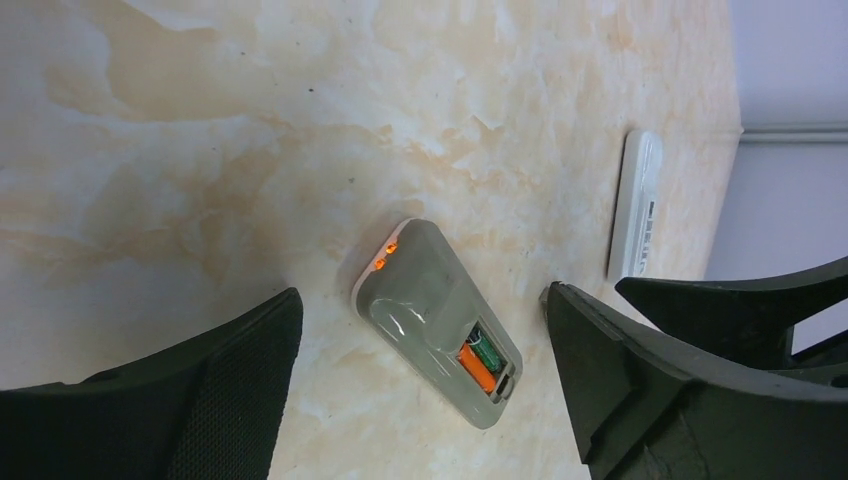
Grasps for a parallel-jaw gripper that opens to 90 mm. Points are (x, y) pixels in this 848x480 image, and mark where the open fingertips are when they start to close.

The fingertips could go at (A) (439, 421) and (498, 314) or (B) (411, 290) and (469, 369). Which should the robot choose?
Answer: A

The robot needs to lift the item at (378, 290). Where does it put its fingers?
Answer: [[403, 397], [479, 277]]

